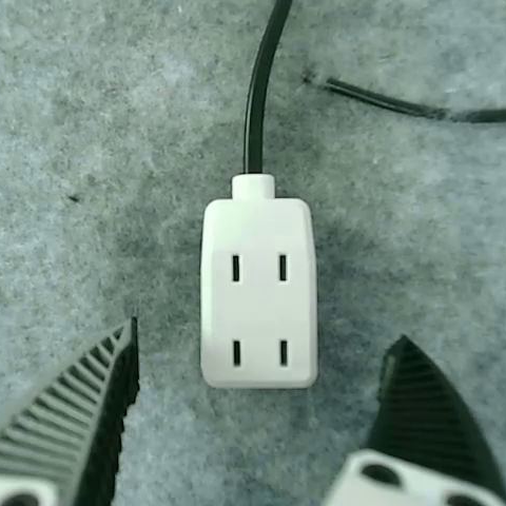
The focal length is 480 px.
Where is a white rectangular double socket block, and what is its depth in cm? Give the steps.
Location: (257, 264)
Edge pixels: (258, 174), (258, 387)
Size in the image = 387 - 174 = 213 px
Real size ≈ 5.2 cm
Depth = focal length · real size / size in the image = 480 · 5.2 / 213 = 11.7 cm
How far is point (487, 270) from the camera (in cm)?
13.9
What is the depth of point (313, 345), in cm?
11.3
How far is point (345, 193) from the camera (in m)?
0.14
